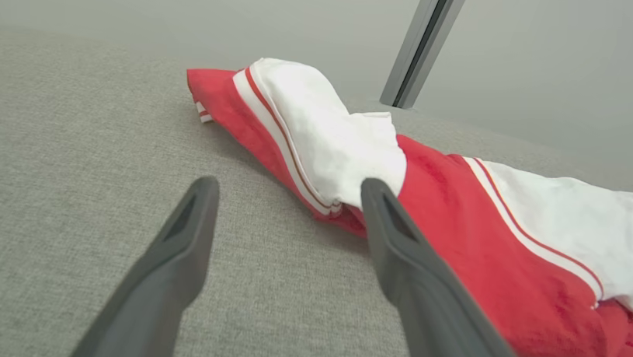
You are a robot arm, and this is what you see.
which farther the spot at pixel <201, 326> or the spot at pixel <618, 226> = the spot at pixel <618, 226>
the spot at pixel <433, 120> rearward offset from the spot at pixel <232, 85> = 177 mm
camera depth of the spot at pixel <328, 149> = 200 mm
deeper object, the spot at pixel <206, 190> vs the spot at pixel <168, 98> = the spot at pixel <168, 98>
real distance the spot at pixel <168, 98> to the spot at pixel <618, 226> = 342 mm
